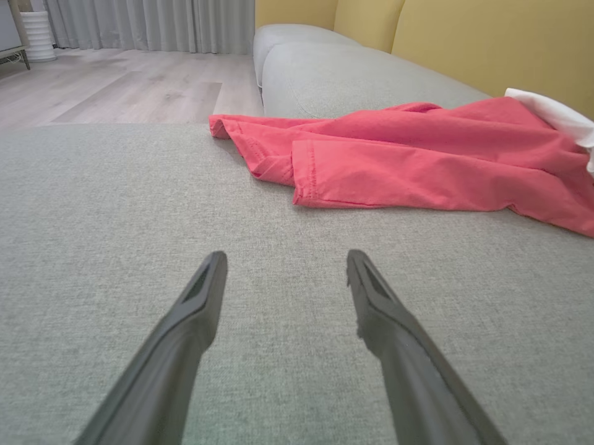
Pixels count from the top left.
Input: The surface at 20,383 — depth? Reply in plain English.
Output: That's 0.117m.
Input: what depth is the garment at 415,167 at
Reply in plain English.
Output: That's 0.243m.
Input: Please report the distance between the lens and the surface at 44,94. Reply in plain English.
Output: Close to 1.653m.
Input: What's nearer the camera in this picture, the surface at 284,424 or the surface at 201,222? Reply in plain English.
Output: Going with the surface at 284,424.
